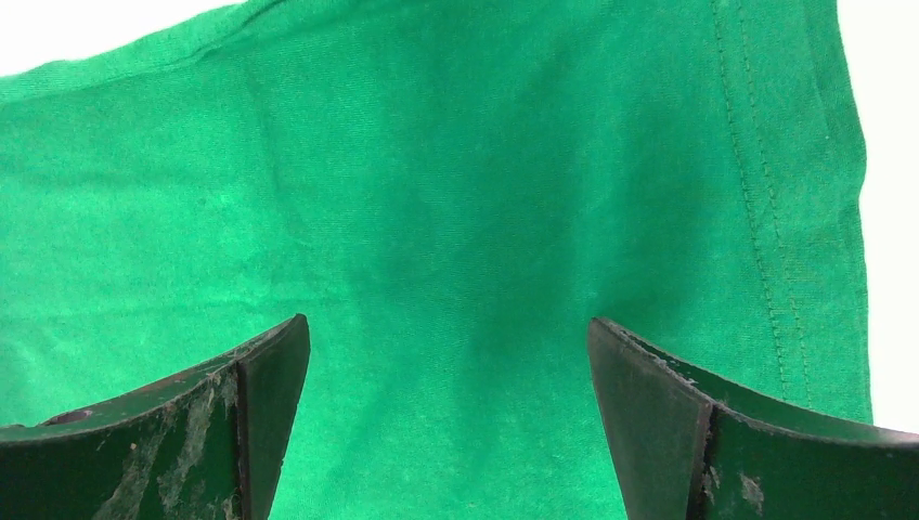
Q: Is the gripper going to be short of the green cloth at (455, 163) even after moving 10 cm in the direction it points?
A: no
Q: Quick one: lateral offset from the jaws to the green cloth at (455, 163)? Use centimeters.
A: right by 0.3 cm
